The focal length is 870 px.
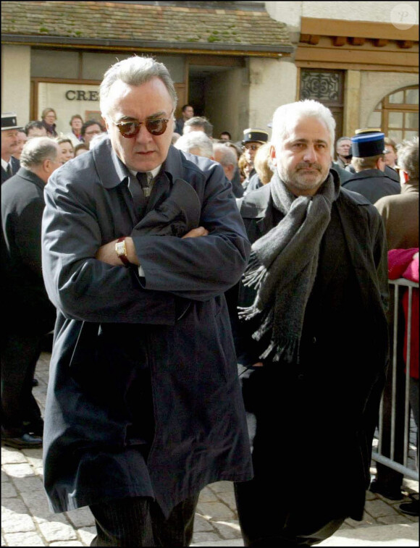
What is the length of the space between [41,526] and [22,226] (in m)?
2.20

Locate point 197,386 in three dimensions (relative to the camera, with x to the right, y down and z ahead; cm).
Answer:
(-5, 40, 311)

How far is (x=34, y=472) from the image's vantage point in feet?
18.2

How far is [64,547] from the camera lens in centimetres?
432

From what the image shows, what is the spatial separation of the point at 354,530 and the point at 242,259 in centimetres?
211

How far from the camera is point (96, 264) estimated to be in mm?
3002

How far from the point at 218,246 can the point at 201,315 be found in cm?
26

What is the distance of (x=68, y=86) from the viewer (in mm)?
17062

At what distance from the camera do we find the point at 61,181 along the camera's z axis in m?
3.15

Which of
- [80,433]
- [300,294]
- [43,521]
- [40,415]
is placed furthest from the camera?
[40,415]

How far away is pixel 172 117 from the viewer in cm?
321

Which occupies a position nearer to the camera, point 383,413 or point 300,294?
point 300,294

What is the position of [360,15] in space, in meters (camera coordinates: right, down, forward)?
(3.26, -5.59, 18.84)

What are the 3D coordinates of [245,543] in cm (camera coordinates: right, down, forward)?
(16, 123, 397)

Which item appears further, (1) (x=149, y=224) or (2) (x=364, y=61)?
(2) (x=364, y=61)

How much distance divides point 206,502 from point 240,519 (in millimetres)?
1175

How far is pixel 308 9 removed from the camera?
1833 centimetres

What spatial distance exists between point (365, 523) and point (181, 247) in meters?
2.46

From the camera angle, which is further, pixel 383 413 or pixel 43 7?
pixel 43 7

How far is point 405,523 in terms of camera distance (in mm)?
4801

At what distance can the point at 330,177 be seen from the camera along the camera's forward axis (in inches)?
157

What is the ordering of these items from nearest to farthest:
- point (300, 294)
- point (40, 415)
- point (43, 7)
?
point (300, 294) → point (40, 415) → point (43, 7)

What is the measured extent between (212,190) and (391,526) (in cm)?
236
